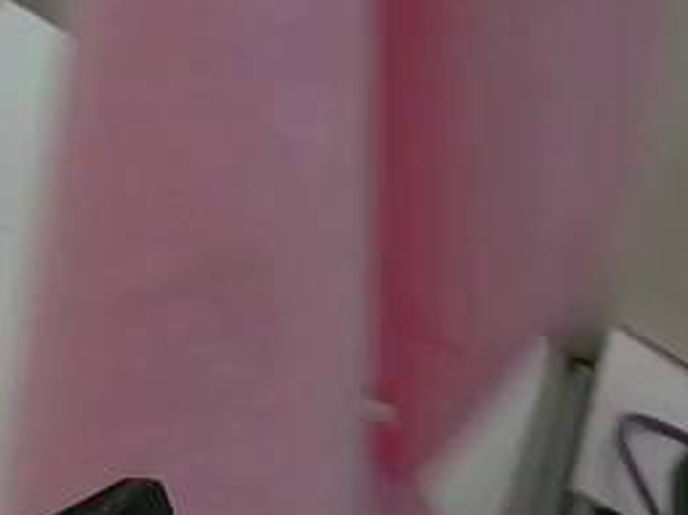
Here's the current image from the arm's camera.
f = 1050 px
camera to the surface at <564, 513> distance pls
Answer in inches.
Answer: That's 22.7 in.
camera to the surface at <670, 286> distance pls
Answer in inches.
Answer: That's 27.4 in.
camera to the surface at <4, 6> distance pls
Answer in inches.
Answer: That's 27.6 in.
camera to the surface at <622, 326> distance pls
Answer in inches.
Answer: That's 28.7 in.
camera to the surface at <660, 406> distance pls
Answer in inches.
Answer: That's 27.4 in.
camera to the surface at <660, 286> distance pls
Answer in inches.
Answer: That's 27.5 in.
